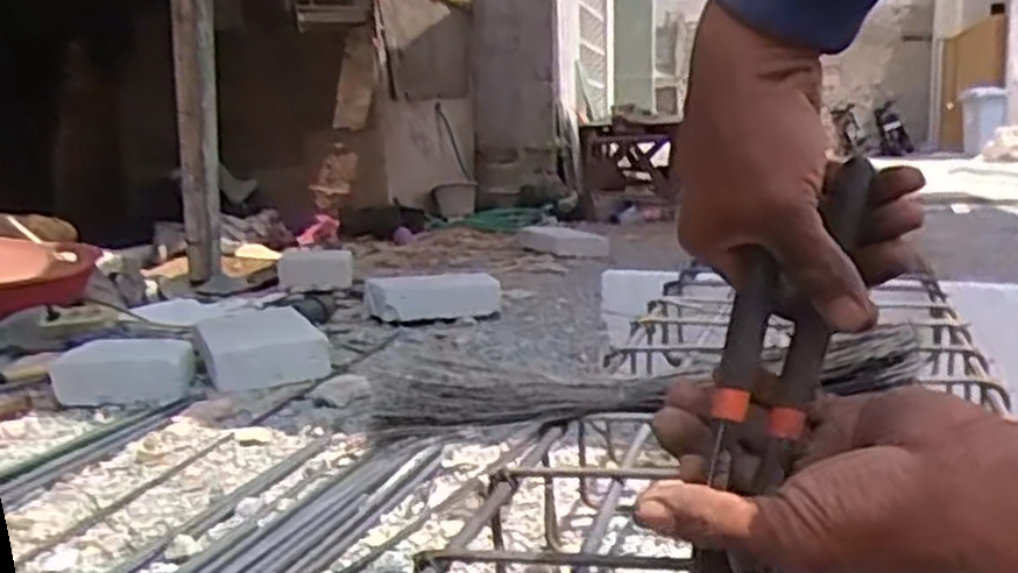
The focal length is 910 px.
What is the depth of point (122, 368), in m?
1.51
